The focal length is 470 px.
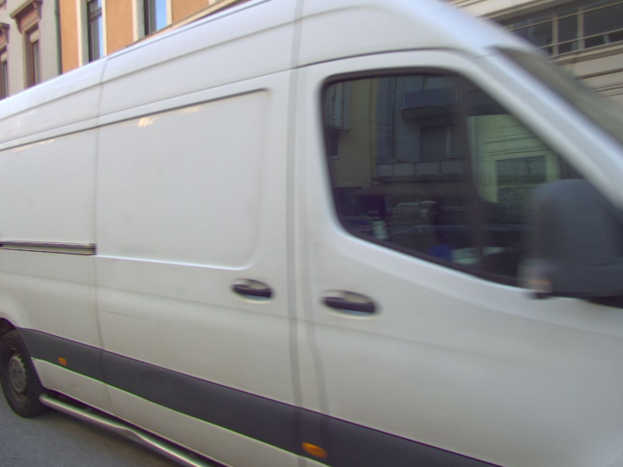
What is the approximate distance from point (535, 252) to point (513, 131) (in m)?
0.37

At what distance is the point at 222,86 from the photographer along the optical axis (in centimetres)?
202

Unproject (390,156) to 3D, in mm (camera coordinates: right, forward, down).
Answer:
(280, 1714, -270)

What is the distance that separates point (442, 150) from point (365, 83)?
1.28 ft

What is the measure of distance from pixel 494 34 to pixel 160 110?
5.55ft

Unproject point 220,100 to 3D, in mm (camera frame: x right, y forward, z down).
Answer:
(-436, 2224, -618)

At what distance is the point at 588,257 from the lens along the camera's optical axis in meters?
1.38

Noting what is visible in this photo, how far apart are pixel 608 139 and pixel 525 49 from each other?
1.20 feet

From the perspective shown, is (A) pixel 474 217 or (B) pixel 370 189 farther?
(B) pixel 370 189

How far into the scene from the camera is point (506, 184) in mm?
1494

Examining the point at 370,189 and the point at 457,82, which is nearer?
the point at 457,82

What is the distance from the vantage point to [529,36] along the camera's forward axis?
59.8 inches

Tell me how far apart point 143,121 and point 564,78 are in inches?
70.2

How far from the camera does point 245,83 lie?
201 centimetres

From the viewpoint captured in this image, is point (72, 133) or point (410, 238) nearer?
point (410, 238)

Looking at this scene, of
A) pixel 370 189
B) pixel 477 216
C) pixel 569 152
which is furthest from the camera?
pixel 370 189

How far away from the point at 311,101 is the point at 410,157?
1.56ft

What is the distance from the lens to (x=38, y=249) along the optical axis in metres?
3.16

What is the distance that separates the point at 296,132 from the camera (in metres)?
1.95

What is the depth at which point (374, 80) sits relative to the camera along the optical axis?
68.7 inches

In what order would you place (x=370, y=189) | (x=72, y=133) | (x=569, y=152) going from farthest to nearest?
(x=72, y=133) → (x=370, y=189) → (x=569, y=152)

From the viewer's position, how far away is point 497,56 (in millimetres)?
1450

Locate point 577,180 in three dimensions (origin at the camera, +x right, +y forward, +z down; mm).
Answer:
(724, 1333, -140)
